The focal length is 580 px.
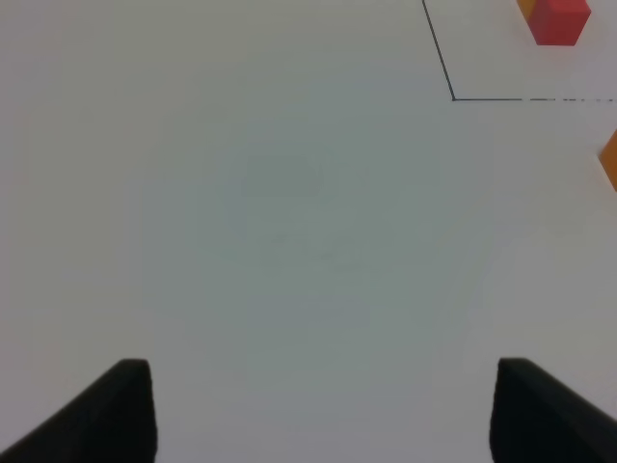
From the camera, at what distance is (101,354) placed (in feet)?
1.174

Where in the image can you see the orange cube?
[609,160]

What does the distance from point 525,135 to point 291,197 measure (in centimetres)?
22.4

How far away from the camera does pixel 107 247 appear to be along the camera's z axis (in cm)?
40.8

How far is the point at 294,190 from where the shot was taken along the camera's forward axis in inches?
17.97

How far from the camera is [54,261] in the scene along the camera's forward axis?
1.302 feet

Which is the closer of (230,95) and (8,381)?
(8,381)

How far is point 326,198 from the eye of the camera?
454mm

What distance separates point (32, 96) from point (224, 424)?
334 millimetres

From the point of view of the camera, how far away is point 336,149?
489 mm

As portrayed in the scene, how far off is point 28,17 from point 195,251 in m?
0.332

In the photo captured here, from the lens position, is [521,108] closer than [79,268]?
No

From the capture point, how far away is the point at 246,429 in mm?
337

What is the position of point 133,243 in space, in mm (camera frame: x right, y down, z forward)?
(-127, 6, 412)

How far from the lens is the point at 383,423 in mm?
346

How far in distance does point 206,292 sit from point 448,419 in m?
0.304

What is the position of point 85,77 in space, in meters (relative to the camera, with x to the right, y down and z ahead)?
(-0.201, -0.139, 0.519)

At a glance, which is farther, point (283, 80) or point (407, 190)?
point (283, 80)
